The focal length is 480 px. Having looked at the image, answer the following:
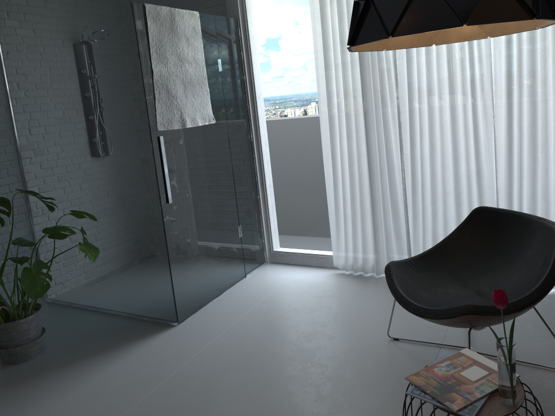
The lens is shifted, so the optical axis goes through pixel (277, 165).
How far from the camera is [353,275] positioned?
3.73 m

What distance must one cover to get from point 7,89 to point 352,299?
3.00 m

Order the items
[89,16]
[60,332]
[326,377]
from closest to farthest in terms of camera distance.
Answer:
[326,377], [89,16], [60,332]

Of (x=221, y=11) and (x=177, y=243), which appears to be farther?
(x=221, y=11)

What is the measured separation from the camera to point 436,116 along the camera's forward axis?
129 inches

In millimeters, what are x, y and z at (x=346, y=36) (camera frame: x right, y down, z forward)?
(502, -936, 3478)

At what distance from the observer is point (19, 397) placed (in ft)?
8.44

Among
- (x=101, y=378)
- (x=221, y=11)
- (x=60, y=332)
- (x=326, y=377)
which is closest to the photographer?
(x=326, y=377)

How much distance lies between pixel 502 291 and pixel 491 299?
42.8 inches

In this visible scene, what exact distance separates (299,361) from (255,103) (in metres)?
2.14

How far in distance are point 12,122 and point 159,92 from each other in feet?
4.64

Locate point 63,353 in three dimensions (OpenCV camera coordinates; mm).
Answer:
(-1337, 1180, 2993)

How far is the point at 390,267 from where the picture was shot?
264cm

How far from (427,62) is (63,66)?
8.12ft

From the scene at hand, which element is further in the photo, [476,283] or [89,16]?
[89,16]

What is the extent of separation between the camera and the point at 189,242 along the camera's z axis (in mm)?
3330

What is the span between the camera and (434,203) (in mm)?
3342

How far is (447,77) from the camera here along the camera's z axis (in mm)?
3184

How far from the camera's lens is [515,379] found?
1467mm

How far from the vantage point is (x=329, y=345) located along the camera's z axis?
9.05 ft

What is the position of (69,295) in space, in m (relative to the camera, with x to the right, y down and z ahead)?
(-1.63, 1.02, 3.74)

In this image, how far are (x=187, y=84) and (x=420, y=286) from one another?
2.00 metres

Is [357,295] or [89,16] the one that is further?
[357,295]
